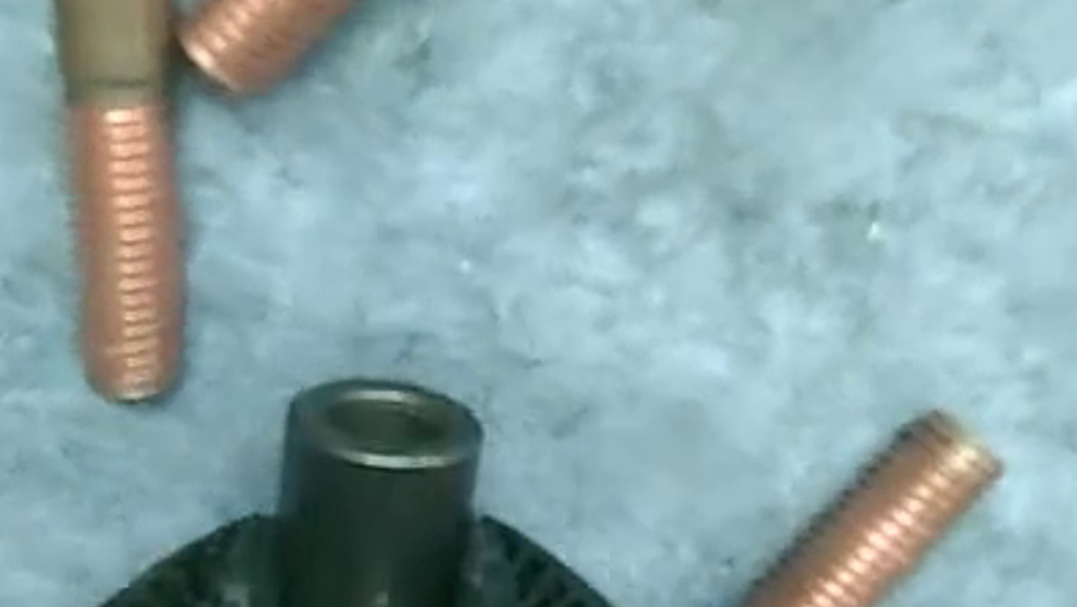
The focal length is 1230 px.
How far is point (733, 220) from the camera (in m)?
0.111
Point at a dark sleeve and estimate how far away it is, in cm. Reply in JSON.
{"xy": [378, 477], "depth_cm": 10.1}
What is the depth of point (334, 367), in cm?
11.8
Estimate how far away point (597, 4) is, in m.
0.105
